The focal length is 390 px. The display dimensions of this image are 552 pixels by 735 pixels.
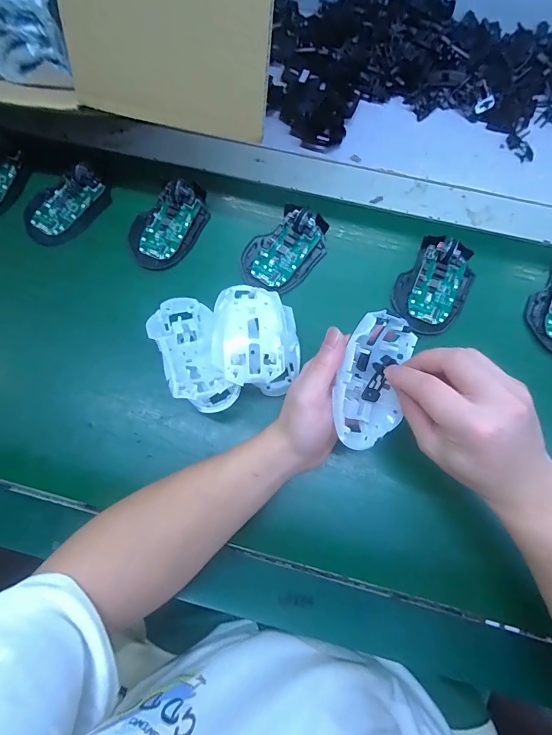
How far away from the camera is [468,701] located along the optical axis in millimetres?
405

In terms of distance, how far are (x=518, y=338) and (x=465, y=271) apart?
0.09 m

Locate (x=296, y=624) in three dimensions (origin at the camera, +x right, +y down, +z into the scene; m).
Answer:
(0.019, 0.235, 0.357)

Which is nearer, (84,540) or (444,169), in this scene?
(84,540)

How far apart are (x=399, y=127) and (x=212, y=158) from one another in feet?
0.79

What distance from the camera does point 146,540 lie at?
1.008 feet

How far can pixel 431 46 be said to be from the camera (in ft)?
1.61

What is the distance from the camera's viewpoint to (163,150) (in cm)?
47.6

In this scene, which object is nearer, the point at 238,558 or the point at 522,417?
the point at 522,417

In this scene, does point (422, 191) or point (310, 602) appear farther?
point (422, 191)

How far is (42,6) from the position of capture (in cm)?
33.1

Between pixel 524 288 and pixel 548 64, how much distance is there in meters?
0.29

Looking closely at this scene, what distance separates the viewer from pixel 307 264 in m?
0.45

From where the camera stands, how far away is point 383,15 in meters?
0.50

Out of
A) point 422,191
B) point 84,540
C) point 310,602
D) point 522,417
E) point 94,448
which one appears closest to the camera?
point 522,417

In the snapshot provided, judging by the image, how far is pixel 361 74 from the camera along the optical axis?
0.49 m

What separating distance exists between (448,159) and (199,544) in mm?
517

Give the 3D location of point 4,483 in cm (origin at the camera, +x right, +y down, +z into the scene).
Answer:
(-26.7, 11.4, 38.4)

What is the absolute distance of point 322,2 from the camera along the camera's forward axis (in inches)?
20.88

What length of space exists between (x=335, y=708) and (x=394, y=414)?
0.24m

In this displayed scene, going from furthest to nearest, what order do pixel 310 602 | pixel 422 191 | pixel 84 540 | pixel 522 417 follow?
pixel 422 191 > pixel 310 602 > pixel 84 540 > pixel 522 417

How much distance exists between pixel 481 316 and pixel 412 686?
388mm

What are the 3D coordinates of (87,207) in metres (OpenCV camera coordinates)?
(-0.224, -0.191, 0.466)
